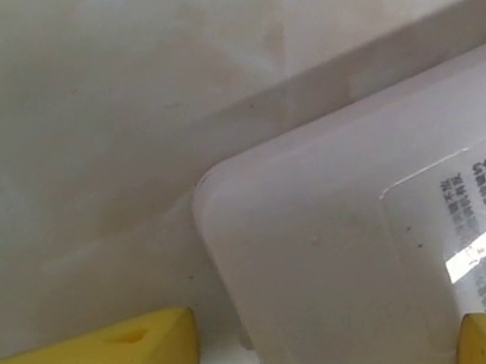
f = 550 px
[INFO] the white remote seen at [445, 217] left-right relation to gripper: right
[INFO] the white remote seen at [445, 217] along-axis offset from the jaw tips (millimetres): 5
